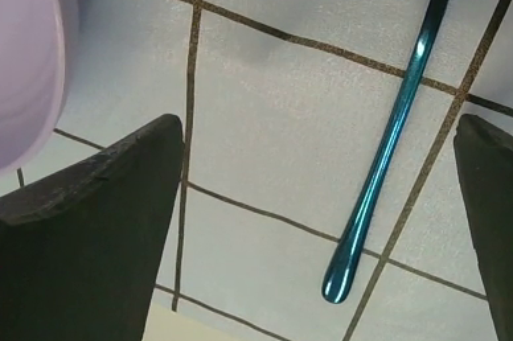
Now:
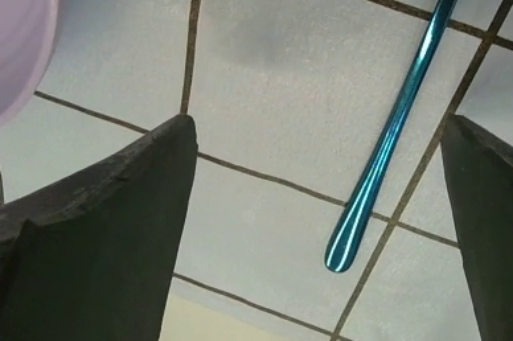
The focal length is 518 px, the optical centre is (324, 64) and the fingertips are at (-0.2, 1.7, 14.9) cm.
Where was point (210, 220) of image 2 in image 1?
[216, 249]
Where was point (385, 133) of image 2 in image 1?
[371, 175]
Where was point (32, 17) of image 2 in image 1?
[49, 67]
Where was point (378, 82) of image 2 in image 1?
[361, 131]
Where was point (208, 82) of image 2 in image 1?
[207, 126]
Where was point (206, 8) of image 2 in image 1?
[202, 62]
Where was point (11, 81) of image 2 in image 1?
[34, 121]
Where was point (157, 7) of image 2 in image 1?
[159, 59]
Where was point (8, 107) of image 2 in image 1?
[33, 143]
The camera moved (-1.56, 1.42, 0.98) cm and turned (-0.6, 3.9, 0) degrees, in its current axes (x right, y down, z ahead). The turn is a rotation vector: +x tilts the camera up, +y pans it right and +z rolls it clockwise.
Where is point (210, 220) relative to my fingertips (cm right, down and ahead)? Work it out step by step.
Same point in image 1: (216, 249)
Lens distortion: small
With the camera's turn undone = (216, 249) rotated by (0.6, -3.9, 0) degrees = (179, 246)
Parallax in x = 179 - 210 = -31 px
Pixels from centre = 179 - 324 = -145 px
Depth = (focal length * move right - pixels from centre * move ahead) / parallax = (518 * (-1.56) - (-145) * 0.98) / (-31) = (-808.08 - (-142.1)) / (-31) = -665.98 / (-31) = 21.5 cm
Right of the camera = (x - centre x) * depth / focal length = (210 - 324) * 21.5 / 518 = -4.7 cm
Down from the camera = (y - centre y) * depth / focal length = (220 - 64) * 21.5 / 518 = 6.5 cm
Offset = (right, down, depth) - fingertips = (-4.7, 6.5, 21.5) - (-0.2, 1.7, 14.9) = (-4.5, 4.8, 6.6) cm
Between the fingers? no
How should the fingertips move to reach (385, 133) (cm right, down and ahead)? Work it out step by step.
Same point in image 1: (371, 175)
Lens distortion: small
With the camera's turn undone = (371, 175) rotated by (0.6, -3.9, 0) degrees = (336, 169)
Parallax in x = 336 - 385 = -49 px
Pixels from centre = 336 - 324 = 12 px
Depth = (focal length * move right - pixels from centre * move ahead) / parallax = (518 * (-1.56) - 12 * 0.98) / (-49) = (-808.08 - 11.76) / (-49) = -819.84 / (-49) = 16.7 cm
Right of the camera = (x - centre x) * depth / focal length = (385 - 324) * 16.7 / 518 = 2.0 cm
Down from the camera = (y - centre y) * depth / focal length = (133 - 64) * 16.7 / 518 = 2.2 cm
Offset = (right, down, depth) - fingertips = (2.0, 2.2, 16.7) - (-0.2, 1.7, 14.9) = (2.2, 0.5, 1.8) cm
Between the fingers? maybe
